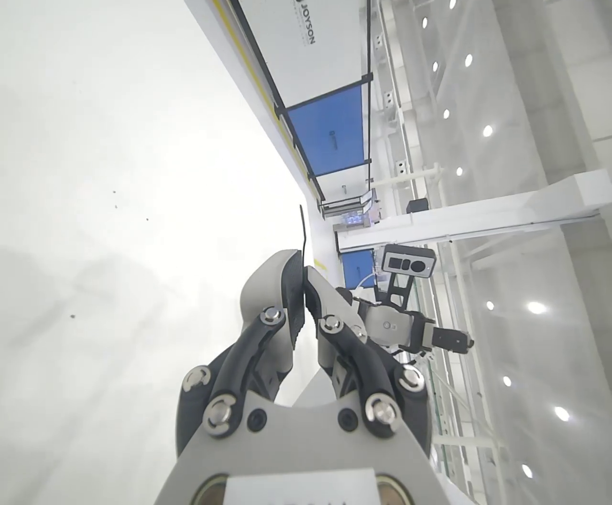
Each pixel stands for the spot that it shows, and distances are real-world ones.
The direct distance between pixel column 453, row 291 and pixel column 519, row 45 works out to 3.86 metres.
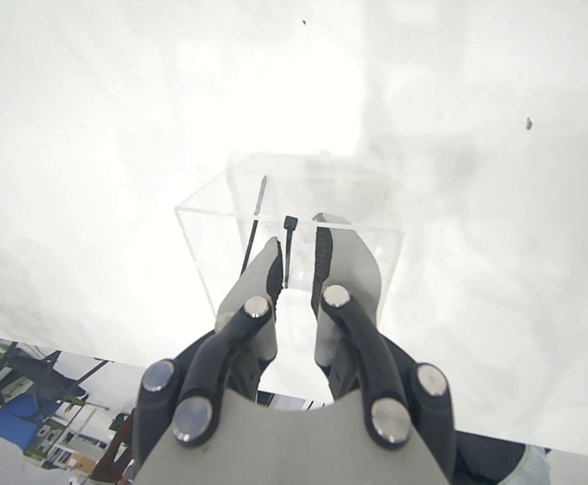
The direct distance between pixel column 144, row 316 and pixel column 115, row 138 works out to 0.20 metres.
